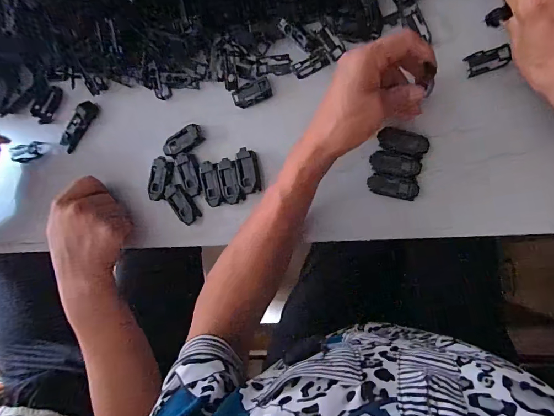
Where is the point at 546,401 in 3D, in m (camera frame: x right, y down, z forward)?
(0.173, 0.124, 0.212)

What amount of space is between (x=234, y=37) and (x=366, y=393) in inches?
14.16

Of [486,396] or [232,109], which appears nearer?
[486,396]

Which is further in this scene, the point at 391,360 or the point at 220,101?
the point at 220,101

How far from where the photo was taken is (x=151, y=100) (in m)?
0.43

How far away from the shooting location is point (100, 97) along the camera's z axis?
451 mm

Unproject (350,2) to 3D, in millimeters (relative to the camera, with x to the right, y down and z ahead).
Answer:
(76, -209, 354)

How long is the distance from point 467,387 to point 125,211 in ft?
1.26

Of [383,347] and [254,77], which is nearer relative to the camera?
[383,347]

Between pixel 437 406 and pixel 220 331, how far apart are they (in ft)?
0.62

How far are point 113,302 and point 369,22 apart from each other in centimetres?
40.9

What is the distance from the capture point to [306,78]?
0.38 meters

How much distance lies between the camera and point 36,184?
500 millimetres

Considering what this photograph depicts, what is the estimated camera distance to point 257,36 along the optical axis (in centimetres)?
38.0

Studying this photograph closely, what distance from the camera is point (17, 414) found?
542mm

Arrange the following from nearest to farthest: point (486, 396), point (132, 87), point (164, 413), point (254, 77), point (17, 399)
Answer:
point (486, 396) → point (164, 413) → point (254, 77) → point (132, 87) → point (17, 399)

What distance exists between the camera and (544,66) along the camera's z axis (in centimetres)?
26.3

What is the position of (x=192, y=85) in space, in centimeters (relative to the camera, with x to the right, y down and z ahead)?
(-9.5, -13.9, 41.3)

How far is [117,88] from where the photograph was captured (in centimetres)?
44.3

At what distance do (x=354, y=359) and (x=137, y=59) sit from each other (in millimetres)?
385

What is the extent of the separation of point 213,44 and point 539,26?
1.002 ft

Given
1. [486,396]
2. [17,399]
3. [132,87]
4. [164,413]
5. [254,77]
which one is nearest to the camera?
[486,396]

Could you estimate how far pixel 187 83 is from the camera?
1.349ft
